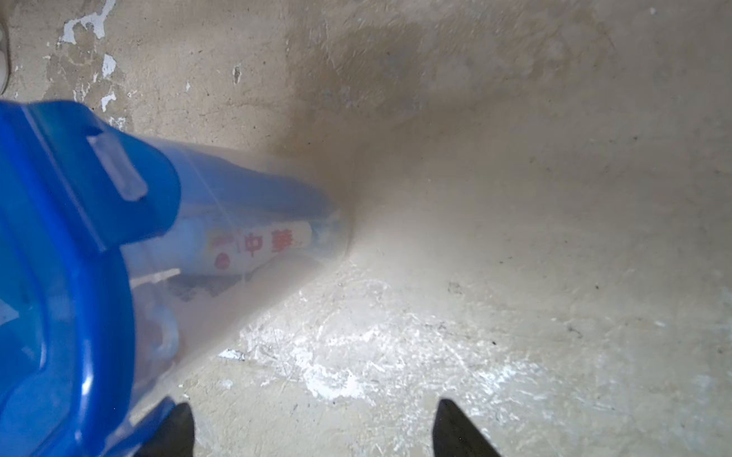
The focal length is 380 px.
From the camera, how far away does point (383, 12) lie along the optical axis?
0.184 m

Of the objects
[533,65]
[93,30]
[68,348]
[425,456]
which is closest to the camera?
[68,348]

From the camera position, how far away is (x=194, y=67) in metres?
0.218

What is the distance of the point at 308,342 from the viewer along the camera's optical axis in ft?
0.717

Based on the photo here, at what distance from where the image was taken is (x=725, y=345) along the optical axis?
16.7 centimetres

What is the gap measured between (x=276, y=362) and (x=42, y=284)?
6.87 inches

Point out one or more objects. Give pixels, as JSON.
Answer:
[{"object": "tumbler", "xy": [218, 280]}, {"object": "white toothpaste tube", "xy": [258, 243]}]

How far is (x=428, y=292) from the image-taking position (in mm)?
195

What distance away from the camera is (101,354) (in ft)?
0.200

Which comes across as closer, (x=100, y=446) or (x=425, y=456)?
(x=100, y=446)

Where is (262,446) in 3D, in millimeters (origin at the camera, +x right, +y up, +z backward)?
(-66, -128, -237)

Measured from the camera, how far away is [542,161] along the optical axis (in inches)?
6.86

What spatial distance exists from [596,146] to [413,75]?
81 mm

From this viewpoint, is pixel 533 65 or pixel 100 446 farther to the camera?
pixel 533 65

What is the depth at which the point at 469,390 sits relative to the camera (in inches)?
7.71

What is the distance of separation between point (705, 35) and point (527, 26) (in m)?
0.059

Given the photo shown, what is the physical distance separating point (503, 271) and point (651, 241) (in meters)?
0.054

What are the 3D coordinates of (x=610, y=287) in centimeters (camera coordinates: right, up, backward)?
(9.9, -2.2, -17.4)
